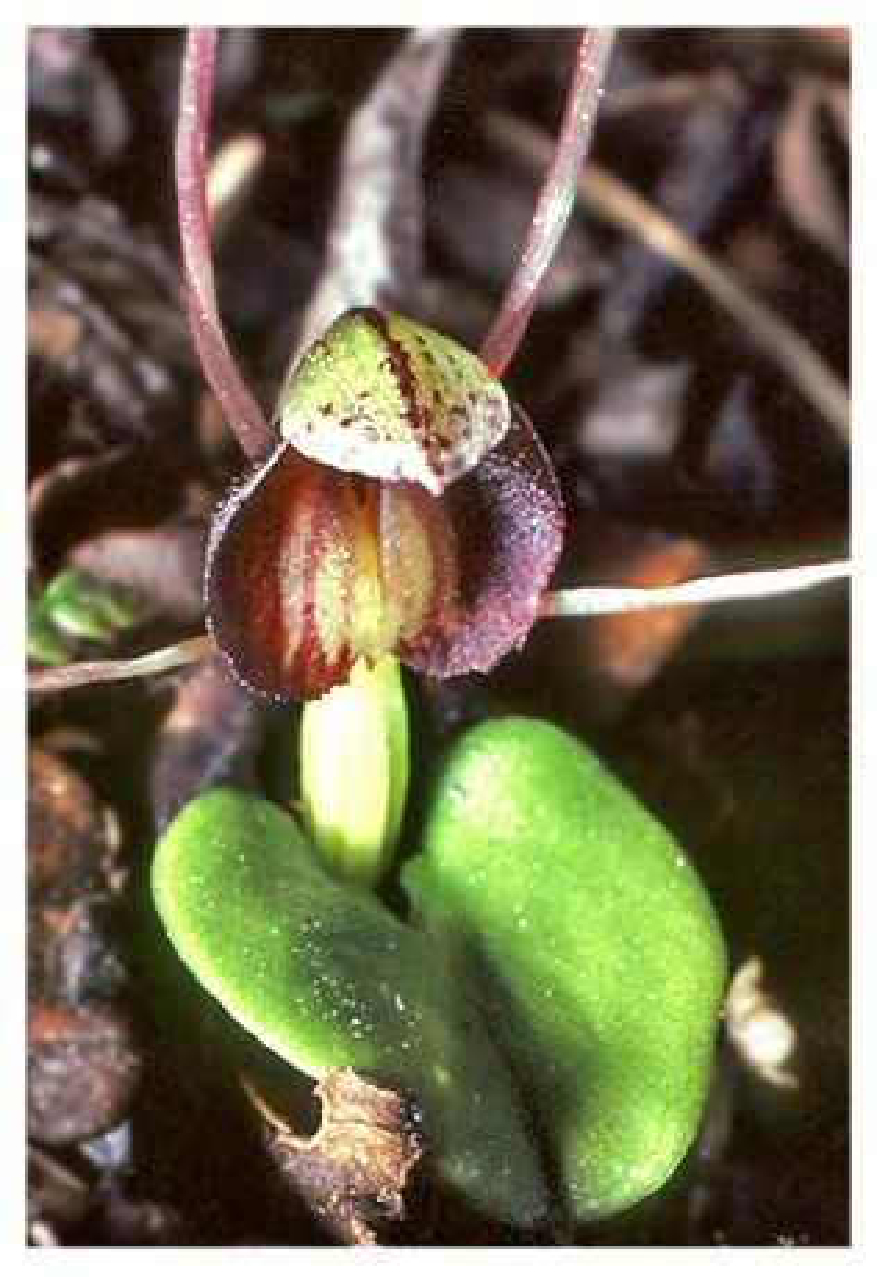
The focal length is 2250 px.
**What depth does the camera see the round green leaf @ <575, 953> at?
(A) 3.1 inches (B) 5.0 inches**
(A) 3.1 inches

